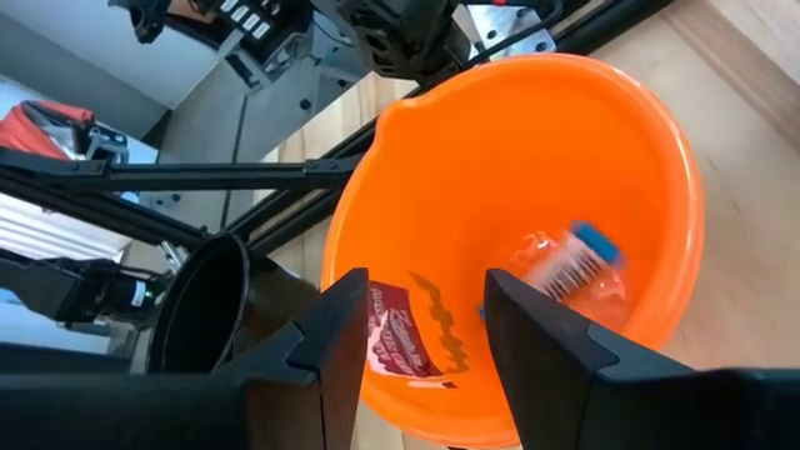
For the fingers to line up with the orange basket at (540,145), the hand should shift 0.06 meters to the right.
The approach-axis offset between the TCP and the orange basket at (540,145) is 0.12 meters.
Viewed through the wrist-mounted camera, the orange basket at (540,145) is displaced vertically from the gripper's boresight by 0.02 meters up.
